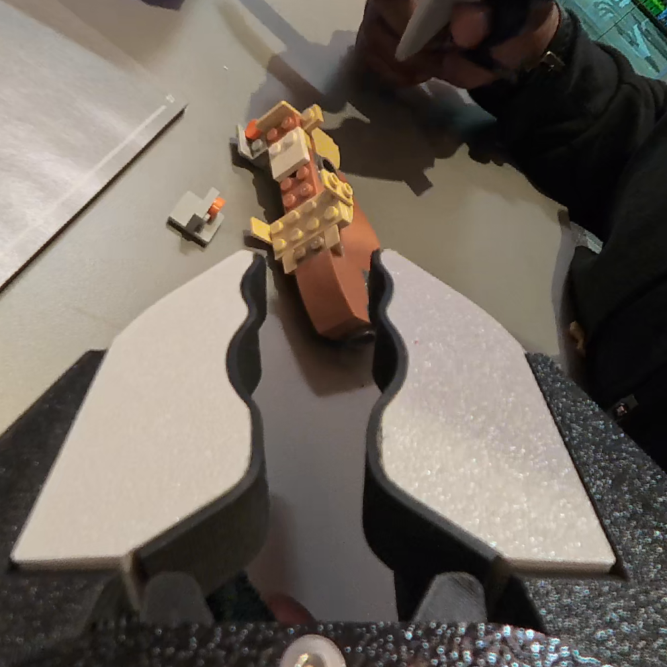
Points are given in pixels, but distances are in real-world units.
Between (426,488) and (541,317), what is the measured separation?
0.263 m

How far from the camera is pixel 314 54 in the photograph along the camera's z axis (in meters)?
0.295

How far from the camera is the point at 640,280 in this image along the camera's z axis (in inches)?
11.72

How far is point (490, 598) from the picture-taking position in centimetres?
6.6

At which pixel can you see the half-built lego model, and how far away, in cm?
(314, 215), 19.2 cm

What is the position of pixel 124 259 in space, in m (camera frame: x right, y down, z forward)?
(-0.065, -0.024, 0.167)

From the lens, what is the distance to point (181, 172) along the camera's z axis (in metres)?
0.197

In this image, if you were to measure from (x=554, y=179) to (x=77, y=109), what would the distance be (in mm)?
329

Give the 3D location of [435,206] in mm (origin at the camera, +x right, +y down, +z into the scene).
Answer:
(57, -72, 298)

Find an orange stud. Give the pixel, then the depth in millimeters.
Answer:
(219, 203), 187 millimeters

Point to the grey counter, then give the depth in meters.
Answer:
(66,299), 0.151 meters

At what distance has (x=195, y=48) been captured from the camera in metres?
0.235

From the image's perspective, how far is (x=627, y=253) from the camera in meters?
0.313

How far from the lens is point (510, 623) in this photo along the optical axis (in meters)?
0.066

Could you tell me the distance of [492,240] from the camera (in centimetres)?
31.8
